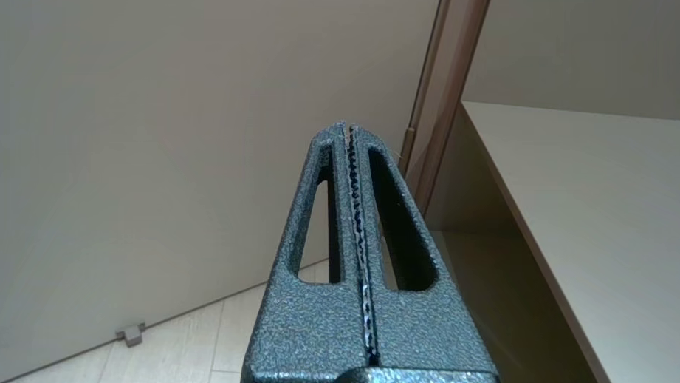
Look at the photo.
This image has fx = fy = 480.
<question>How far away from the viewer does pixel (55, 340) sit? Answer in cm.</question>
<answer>About 79.2 centimeters</answer>
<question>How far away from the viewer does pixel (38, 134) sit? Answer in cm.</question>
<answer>About 57.9 centimeters</answer>
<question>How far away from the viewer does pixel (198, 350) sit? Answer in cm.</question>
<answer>About 88.0 centimeters</answer>
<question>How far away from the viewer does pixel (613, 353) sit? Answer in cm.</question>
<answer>About 50.5 centimeters</answer>
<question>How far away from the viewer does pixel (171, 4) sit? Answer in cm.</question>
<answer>About 57.6 centimeters</answer>
